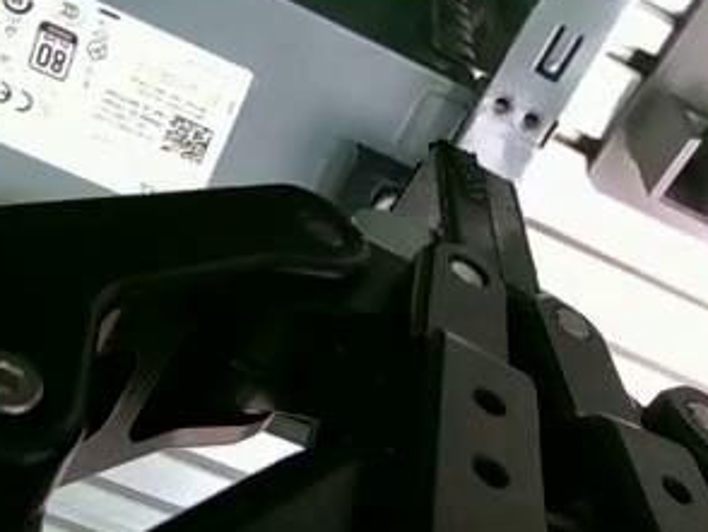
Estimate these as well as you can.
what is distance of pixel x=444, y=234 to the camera 139 millimeters
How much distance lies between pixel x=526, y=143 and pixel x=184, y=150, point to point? 79 millimeters
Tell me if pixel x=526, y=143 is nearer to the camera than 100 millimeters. nope
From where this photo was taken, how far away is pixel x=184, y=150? 223 millimeters
